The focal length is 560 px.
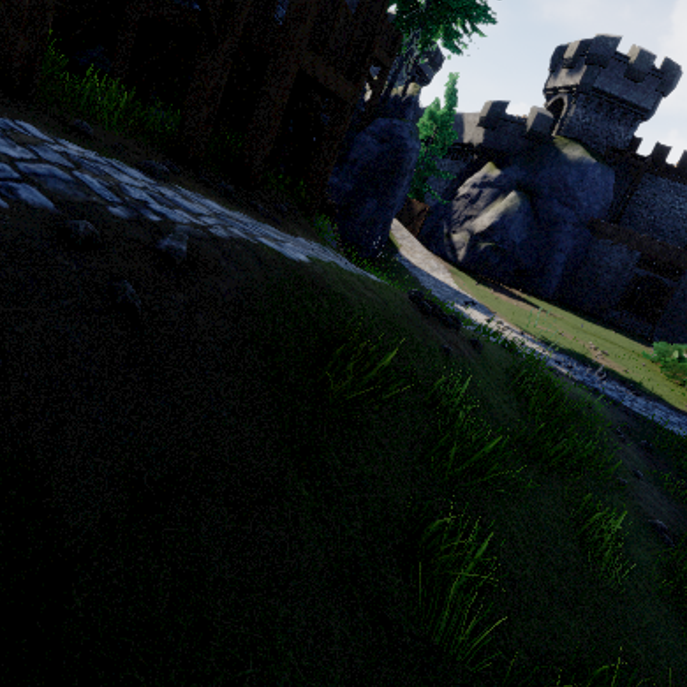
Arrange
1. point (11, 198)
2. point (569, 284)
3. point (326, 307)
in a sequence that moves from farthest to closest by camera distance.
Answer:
point (569, 284) → point (326, 307) → point (11, 198)

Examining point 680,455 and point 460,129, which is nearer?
point 680,455

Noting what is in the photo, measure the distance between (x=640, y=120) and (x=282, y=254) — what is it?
46358mm

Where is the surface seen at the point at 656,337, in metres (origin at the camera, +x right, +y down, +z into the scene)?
(19.24, -0.57, 37.95)

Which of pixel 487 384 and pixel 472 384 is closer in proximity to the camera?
pixel 472 384

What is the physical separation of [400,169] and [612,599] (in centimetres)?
2149

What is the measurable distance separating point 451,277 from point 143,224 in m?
28.8

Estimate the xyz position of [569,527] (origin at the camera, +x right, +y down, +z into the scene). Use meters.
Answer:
(2.41, 1.97, 6.61)

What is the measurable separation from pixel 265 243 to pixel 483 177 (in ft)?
130

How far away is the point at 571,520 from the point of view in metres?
6.82

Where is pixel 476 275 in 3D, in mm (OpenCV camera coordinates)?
(8234, -4437, 36830)

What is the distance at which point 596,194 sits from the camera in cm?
3962

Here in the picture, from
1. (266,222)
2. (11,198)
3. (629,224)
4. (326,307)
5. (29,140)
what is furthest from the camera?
(629,224)

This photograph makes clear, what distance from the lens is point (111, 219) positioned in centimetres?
305

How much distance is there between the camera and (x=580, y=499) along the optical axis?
773 centimetres

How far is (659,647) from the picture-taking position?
596 centimetres

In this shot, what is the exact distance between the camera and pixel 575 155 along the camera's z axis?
4003 centimetres

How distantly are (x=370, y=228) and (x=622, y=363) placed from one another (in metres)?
12.1

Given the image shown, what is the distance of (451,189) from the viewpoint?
44.0m

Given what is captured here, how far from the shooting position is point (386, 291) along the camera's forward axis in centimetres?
690

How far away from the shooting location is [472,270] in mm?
38358

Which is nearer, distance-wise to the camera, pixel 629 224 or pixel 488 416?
pixel 488 416

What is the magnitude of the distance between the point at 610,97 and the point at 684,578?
136 ft
